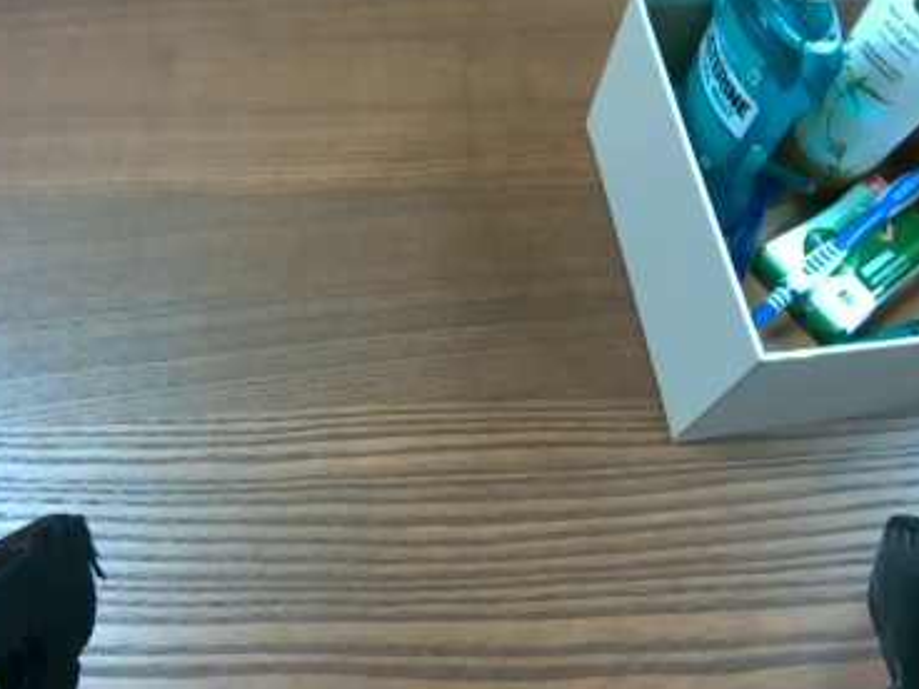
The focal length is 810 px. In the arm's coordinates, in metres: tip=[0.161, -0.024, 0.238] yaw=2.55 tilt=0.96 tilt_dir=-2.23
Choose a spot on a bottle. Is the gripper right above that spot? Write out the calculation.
Bottle: pixel (767, 63)
Going straight down, the gripper lands at: (418, 665)
Offset right in the image ~ 0.127 m
Offset up in the image ~ 0.215 m
Image right, in the arm's axes = (cos(yaw), sin(yaw)) = (cos(2.55), sin(2.55)) = (-0.830, 0.558)
Image up, in the arm's axes = (-sin(yaw), cos(yaw)) = (-0.558, -0.830)
Move = offset right * image right + offset up * image up = 0.127 * (-0.830, 0.558) + 0.215 * (-0.558, -0.830) = (-0.225, -0.108) m
New position = tip + move = (0.161, -0.024) + (-0.225, -0.108) = (-0.064, -0.132) m
Length of the move = sqrt((-0.225)**2 + (-0.108)**2) = 0.250 m
Lined up (within 0.02 m)? 0.250 >= 0.02, so no
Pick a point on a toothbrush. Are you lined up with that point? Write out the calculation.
Toothbrush: pixel (900, 195)
Going straight down, the gripper lands at: (418, 665)
Offset right in the image ~ 0.229 m
Offset up in the image ~ 0.212 m
Image right, in the arm's axes = (cos(yaw), sin(yaw)) = (cos(2.55), sin(2.55)) = (-0.830, 0.558)
Image up, in the arm's axes = (-sin(yaw), cos(yaw)) = (-0.558, -0.830)
Move = offset right * image right + offset up * image up = 0.229 * (-0.830, 0.558) + 0.212 * (-0.558, -0.830) = (-0.308, -0.048) m
New position = tip + move = (0.161, -0.024) + (-0.308, -0.048) = (-0.147, -0.072) m
Length of the move = sqrt((-0.308)**2 + (-0.048)**2) = 0.312 m
Lined up (within 0.02 m)? 0.312 >= 0.02, so no
